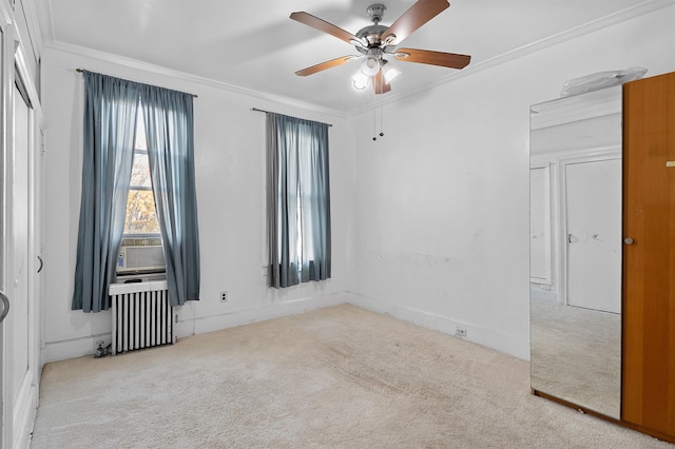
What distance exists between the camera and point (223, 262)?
3.94m

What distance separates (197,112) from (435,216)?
111 inches

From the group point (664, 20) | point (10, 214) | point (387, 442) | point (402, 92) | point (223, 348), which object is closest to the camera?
point (10, 214)

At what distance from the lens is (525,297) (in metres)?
3.11

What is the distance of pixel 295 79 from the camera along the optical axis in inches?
149

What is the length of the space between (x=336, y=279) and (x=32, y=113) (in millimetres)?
3676

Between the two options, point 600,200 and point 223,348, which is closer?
point 600,200

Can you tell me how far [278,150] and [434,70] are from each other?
1950mm

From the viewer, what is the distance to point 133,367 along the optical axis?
9.48 feet

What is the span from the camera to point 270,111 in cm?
428

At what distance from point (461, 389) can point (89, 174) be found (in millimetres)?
3544

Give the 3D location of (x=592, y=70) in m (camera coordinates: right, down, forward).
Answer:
(1.99, -1.20, 2.72)

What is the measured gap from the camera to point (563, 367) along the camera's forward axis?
234 centimetres

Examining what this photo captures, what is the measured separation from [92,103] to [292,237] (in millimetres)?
2407

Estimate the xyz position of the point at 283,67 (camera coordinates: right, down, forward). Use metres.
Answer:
(-0.54, -1.56, 3.47)

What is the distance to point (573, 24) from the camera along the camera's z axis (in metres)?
2.67

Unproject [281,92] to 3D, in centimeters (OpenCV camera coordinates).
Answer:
(-67, -158, 416)

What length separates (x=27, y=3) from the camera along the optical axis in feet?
7.32

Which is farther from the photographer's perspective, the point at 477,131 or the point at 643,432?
the point at 477,131

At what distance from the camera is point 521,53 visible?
10.1 ft

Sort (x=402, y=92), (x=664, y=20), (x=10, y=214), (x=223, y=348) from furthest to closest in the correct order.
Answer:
(x=402, y=92) > (x=223, y=348) > (x=664, y=20) > (x=10, y=214)

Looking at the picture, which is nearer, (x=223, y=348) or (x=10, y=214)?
(x=10, y=214)

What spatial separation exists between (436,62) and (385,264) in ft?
8.48
